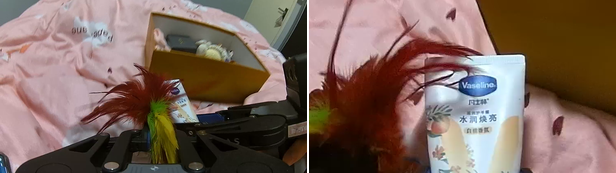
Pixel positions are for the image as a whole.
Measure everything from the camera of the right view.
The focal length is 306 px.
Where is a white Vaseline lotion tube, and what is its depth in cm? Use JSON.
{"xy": [475, 137], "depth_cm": 13.0}
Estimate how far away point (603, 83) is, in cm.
17.4
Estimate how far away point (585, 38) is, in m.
0.155
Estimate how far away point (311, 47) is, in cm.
27.3
